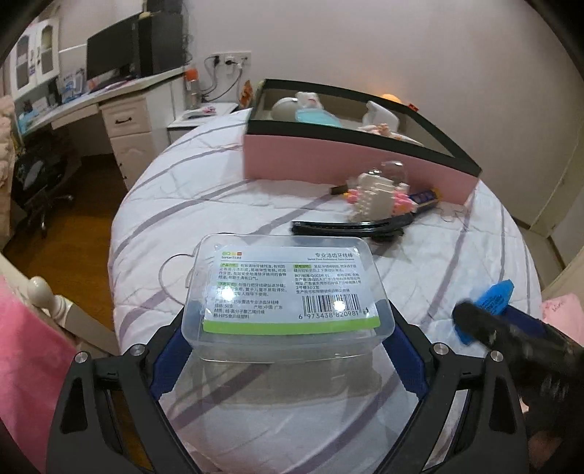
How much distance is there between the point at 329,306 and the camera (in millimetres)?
89

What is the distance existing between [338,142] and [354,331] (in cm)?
16.0

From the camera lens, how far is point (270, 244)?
10.8 centimetres

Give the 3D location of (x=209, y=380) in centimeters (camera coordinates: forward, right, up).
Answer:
(9.4, -3.9, -7.2)

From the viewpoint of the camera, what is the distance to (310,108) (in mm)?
266

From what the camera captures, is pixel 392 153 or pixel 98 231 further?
pixel 98 231

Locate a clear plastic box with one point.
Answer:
(288, 291)

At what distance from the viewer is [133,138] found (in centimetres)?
84.1

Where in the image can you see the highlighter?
[496,295]

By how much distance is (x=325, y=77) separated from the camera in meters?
1.056

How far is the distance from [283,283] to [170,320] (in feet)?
0.243

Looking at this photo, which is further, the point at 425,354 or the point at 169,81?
the point at 169,81

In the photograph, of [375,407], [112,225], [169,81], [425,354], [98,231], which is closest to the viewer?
[425,354]

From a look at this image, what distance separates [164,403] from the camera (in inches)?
3.37

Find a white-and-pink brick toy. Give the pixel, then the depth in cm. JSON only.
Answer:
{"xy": [376, 197], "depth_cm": 15.7}

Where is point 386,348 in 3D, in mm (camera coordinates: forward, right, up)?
(92, 48, -52)

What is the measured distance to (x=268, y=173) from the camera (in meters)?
0.204

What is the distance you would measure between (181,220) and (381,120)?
30.0 centimetres

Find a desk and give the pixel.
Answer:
(109, 105)

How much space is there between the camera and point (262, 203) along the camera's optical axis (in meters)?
0.182

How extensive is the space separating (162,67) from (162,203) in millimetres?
1187
